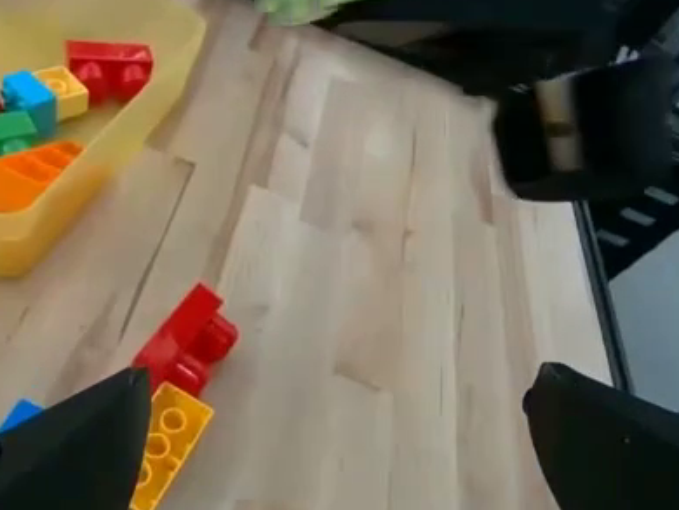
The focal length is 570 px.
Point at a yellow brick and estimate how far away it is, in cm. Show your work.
Position in the image: (56, 75)
Edge pixels: (52, 67), (77, 115)
Span in pixels = √((77 - 52)² + (115 - 67)²) = 54 px
Actual span ≈ 3.9 cm
Depth = focal length · actual span / span in pixels = 570 · 3.9 / 54 = 41.2 cm
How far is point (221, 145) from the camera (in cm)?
45.6
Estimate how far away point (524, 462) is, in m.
0.372
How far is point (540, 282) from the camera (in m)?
0.486
